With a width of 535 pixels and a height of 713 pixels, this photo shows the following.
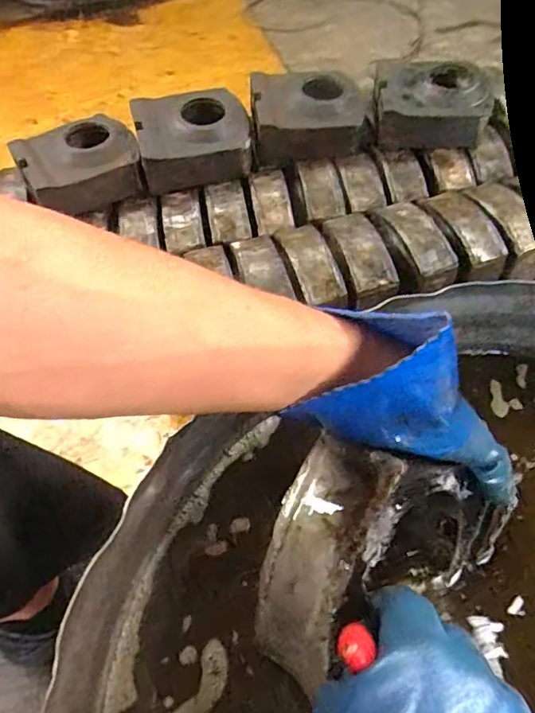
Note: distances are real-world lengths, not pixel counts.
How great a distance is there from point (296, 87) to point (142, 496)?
2.671 ft

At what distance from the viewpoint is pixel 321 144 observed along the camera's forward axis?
93.1 centimetres

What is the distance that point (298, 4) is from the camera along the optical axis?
67.74 inches

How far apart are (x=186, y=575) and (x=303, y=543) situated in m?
0.13

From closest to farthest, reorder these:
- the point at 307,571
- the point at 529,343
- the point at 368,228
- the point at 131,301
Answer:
1. the point at 131,301
2. the point at 307,571
3. the point at 529,343
4. the point at 368,228

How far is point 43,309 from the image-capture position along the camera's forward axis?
200 millimetres

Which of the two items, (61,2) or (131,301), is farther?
(61,2)

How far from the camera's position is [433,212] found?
85.7cm

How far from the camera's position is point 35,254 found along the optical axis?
196 mm

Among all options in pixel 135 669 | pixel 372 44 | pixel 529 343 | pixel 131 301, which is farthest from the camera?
pixel 372 44

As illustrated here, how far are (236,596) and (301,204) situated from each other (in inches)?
25.67

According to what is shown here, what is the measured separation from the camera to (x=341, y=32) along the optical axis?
5.357 ft

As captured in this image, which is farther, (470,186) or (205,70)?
(205,70)

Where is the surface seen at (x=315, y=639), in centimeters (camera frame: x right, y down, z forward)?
(2.8, 16.5, 31.6)

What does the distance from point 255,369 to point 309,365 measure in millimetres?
30

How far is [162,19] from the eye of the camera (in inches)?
70.27

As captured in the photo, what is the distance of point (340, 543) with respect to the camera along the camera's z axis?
1.009ft

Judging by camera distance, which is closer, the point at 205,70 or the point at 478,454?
the point at 478,454

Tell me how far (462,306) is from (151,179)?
635mm

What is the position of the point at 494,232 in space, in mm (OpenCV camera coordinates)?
(337, -184, 806)

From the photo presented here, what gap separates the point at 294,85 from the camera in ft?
3.07

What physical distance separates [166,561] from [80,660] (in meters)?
0.10

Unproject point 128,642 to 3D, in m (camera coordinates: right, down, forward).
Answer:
(-0.098, 0.202, 0.383)
